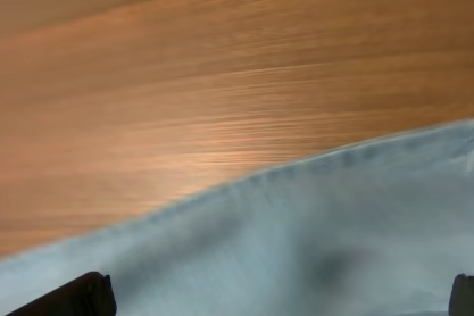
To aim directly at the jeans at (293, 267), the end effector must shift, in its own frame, down.
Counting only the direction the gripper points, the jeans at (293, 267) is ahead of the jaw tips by 5.2in.
